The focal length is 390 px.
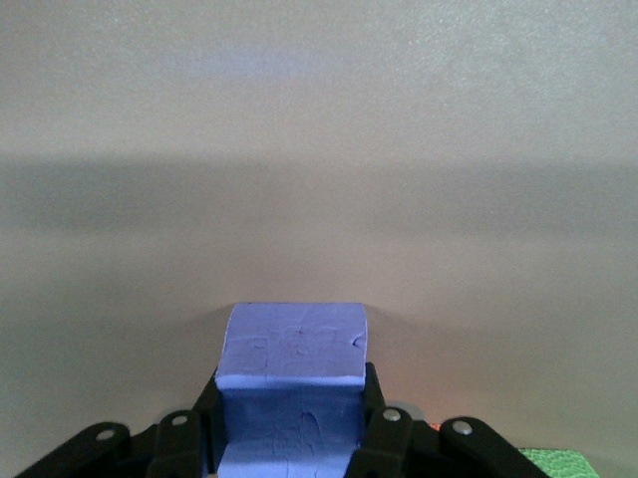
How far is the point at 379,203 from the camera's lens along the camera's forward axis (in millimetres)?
168

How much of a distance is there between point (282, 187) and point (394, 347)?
0.312 feet

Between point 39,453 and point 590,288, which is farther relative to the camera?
point 39,453

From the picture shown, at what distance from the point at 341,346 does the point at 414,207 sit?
2.64 inches

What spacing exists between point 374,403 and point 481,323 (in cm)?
8.8

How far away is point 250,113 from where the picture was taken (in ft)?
0.510

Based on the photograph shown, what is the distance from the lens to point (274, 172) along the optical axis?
0.535 feet

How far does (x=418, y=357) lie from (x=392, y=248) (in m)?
0.060

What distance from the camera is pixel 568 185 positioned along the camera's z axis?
0.165 meters

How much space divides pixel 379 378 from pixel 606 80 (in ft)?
0.539

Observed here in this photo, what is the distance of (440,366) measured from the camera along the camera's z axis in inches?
7.63

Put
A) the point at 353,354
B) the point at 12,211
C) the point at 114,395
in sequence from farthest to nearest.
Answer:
the point at 114,395, the point at 12,211, the point at 353,354

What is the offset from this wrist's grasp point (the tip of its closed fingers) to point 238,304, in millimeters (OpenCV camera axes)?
(-28, -30, 16)

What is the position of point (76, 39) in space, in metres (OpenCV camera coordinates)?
(-0.094, -0.077, 0.146)

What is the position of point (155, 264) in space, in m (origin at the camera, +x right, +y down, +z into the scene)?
(-0.076, 0.011, 0.176)

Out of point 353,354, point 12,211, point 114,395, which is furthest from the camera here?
point 114,395

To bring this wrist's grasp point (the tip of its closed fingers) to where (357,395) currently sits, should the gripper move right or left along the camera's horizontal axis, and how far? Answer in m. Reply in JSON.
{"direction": "right", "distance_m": 0.023}

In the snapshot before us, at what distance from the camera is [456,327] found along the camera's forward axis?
18.7 centimetres

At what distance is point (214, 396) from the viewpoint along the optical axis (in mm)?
130

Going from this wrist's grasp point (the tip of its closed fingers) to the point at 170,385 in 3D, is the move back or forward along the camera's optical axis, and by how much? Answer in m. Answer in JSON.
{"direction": "forward", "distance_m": 0.034}

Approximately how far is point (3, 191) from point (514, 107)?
0.218 meters

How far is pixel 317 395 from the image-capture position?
13.0 cm

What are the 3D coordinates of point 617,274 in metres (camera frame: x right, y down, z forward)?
(0.139, 0.016, 0.179)

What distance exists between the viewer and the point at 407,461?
0.095 meters

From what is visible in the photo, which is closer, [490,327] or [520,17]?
[520,17]

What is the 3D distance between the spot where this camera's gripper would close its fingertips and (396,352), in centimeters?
5.5

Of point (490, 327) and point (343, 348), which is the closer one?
point (343, 348)
